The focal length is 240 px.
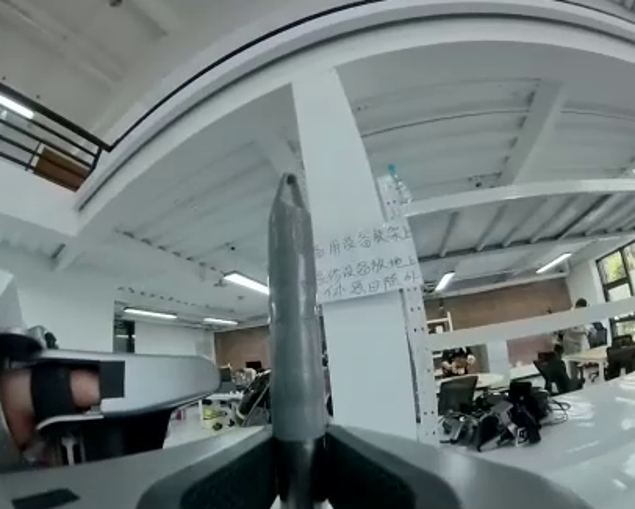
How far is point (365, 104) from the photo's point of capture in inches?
57.90

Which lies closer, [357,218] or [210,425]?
[357,218]

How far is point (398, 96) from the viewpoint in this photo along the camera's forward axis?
1.423 metres

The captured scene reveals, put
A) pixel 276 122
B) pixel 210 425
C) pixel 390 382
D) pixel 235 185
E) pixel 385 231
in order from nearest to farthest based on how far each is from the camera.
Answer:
pixel 390 382 → pixel 385 231 → pixel 276 122 → pixel 235 185 → pixel 210 425

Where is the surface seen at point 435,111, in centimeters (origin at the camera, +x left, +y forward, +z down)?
(-82.4, 153.0, -103.3)

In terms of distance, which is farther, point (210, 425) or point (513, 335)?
point (210, 425)

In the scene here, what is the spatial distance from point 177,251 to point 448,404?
380.3cm

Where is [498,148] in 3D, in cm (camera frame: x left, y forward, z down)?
(-159.1, 182.4, -101.6)

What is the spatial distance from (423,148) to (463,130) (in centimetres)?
35.2

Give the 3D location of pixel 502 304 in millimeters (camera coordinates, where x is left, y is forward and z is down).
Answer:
(-4189, 4503, 931)

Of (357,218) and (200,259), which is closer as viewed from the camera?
(357,218)

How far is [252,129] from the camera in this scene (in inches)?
49.95

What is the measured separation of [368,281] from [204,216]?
2196mm

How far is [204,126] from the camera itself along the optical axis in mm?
1191

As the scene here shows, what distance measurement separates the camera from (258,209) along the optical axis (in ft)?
7.787

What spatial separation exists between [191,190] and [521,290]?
20.691 feet

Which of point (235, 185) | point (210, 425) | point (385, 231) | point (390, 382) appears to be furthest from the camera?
point (210, 425)

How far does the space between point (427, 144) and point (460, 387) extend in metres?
2.391

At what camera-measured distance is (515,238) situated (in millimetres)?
1065

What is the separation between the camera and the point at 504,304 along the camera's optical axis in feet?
14.745

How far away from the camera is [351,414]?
1.703ft

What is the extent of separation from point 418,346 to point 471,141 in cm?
197.2

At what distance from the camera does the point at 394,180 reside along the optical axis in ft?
2.708
